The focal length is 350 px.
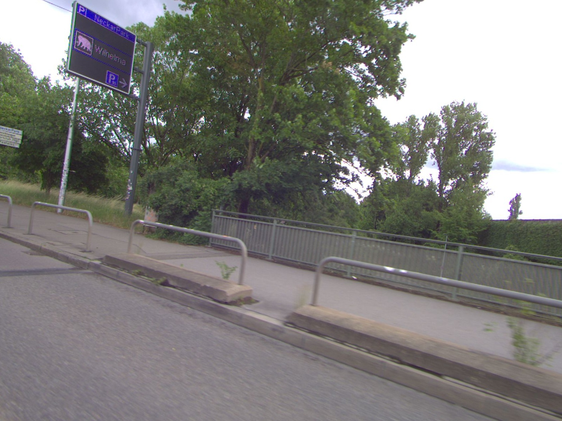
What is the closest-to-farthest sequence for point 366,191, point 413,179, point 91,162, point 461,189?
point 366,191 → point 91,162 → point 461,189 → point 413,179

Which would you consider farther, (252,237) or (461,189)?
(461,189)

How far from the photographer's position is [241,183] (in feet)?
35.9

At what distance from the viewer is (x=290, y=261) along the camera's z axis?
985 centimetres

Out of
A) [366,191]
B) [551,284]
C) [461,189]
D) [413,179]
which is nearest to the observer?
[551,284]

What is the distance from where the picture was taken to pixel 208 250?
10.7m

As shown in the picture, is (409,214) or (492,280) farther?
(409,214)

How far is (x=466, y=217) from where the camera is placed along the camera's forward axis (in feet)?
130

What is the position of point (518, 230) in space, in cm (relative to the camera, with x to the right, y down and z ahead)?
(2289, 185, 3251)

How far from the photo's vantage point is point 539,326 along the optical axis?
20.1 feet

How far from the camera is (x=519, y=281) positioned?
6815 mm

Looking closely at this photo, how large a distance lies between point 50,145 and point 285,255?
1695 cm

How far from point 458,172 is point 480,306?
43.1m

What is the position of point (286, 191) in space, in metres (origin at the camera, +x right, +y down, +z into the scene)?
(0.20, -0.63, 12.22)

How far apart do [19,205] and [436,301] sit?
800 inches

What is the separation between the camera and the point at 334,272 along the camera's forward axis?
907 cm

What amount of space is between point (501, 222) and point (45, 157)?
4131 cm

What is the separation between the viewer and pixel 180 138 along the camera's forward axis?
18479 millimetres

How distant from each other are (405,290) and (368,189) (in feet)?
27.0

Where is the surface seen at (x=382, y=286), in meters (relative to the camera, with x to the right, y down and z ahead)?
(2.42, 1.74, 8.11)

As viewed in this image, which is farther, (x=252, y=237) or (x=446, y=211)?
(x=446, y=211)

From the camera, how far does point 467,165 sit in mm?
45541

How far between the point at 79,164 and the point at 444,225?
121ft
